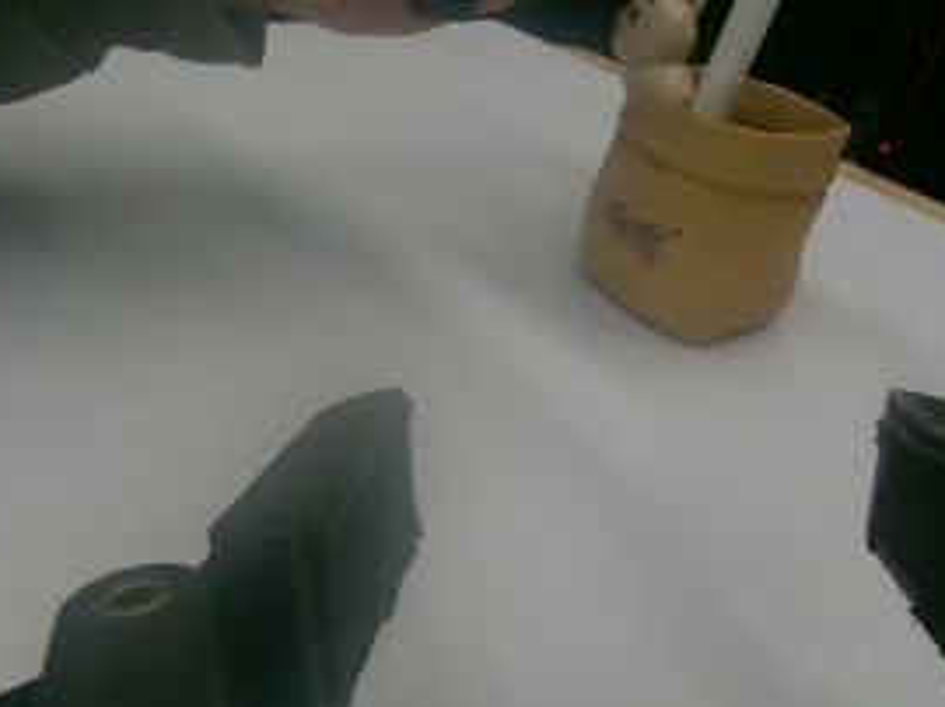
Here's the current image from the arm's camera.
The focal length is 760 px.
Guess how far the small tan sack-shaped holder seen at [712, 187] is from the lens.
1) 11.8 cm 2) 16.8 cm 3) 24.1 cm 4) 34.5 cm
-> 3
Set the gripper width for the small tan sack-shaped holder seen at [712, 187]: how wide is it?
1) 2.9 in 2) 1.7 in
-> 1
